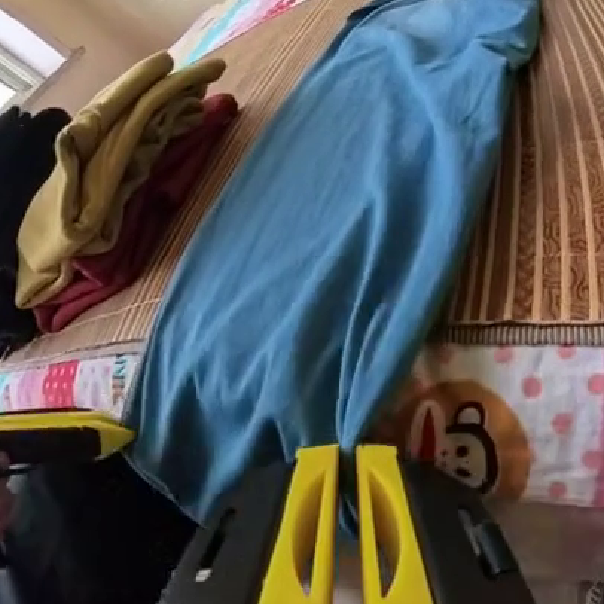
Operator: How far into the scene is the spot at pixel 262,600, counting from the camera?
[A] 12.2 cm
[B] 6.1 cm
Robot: B
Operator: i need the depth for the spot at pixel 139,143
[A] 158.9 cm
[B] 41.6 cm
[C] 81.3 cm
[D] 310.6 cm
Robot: B
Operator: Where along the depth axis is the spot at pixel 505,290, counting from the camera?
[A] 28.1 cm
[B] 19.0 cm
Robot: B
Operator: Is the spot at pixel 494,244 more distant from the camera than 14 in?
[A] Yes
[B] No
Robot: B
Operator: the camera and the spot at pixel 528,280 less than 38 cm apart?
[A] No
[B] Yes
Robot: B
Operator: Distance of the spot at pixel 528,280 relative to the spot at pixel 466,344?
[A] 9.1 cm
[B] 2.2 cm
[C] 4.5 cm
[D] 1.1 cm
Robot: C
